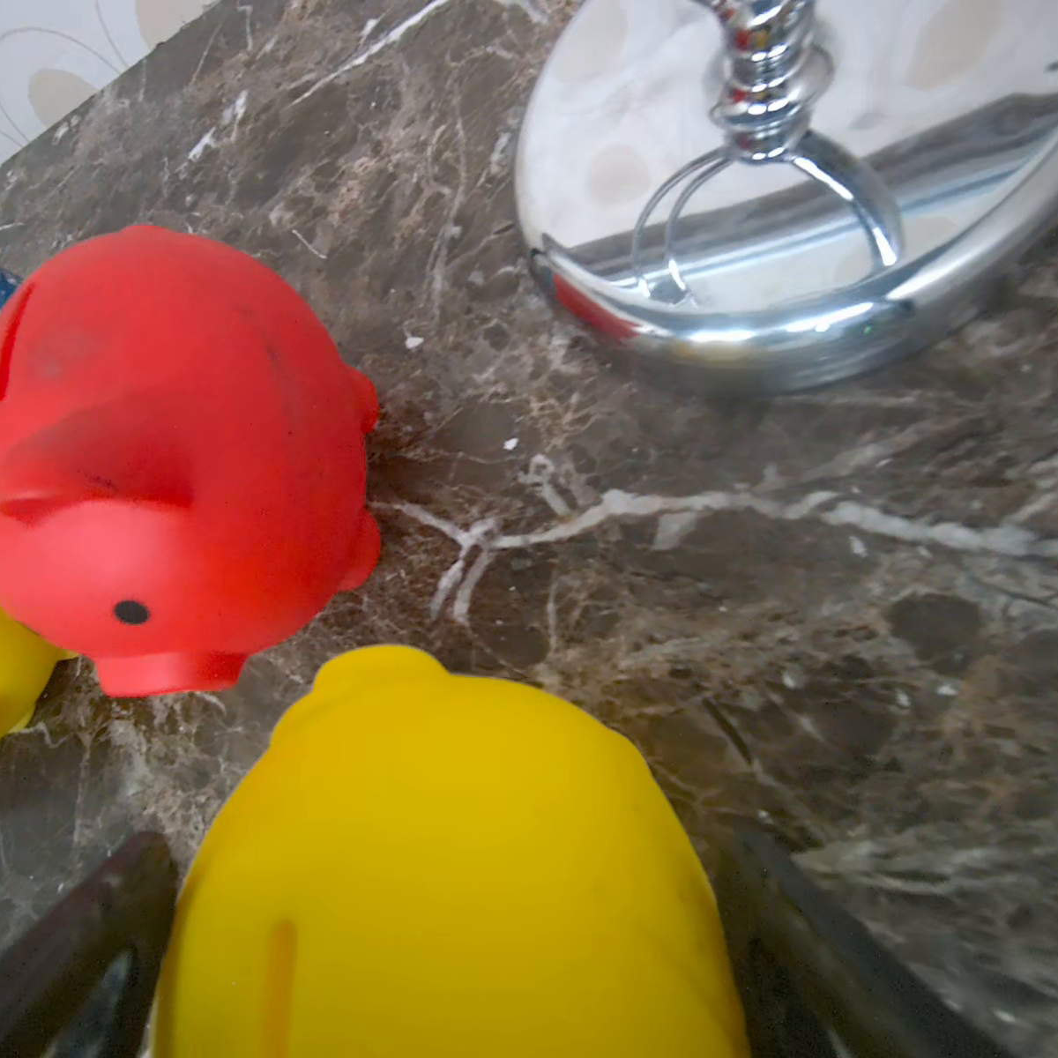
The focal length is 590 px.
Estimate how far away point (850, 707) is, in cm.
13.5
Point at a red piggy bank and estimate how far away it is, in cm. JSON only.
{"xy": [147, 479], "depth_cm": 12.0}
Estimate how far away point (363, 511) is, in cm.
19.9
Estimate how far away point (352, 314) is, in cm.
23.3
